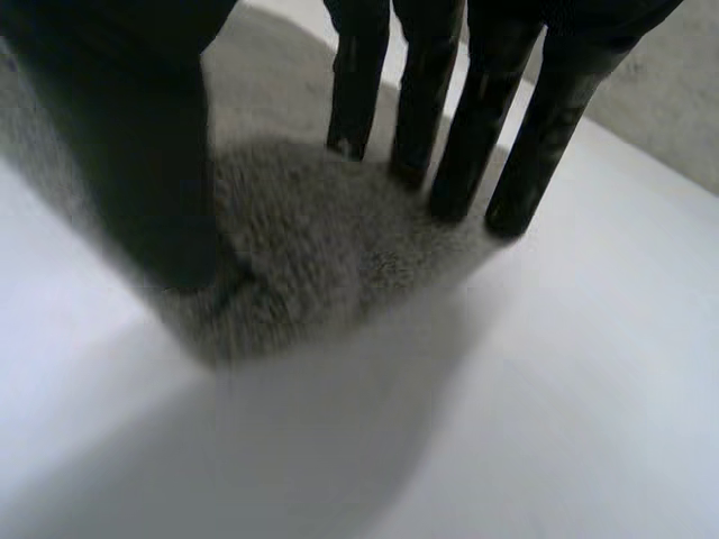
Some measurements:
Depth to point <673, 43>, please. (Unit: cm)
53.1
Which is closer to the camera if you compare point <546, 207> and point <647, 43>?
point <546, 207>
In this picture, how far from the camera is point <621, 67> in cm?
57.0
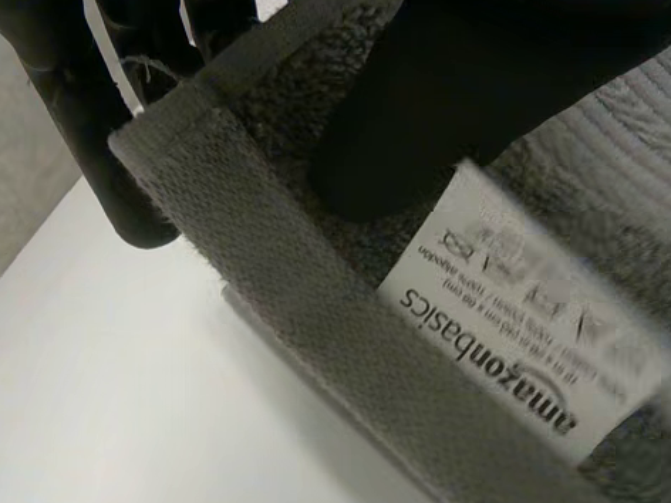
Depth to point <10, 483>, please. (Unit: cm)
36.3
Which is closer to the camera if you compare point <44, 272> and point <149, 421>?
point <149, 421>
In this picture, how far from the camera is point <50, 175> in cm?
57.5
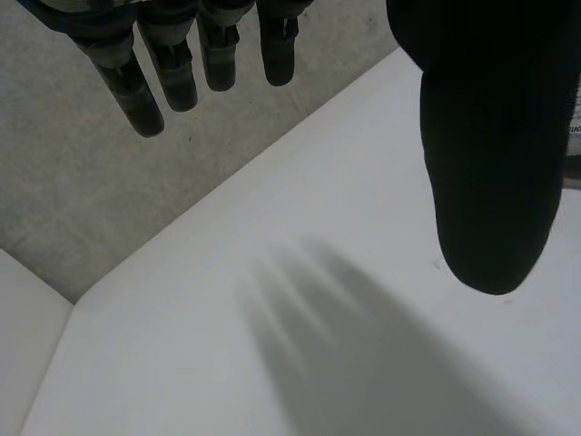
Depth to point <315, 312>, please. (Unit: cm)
29.6
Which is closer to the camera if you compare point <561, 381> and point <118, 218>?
point <561, 381>
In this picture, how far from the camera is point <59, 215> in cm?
60.9
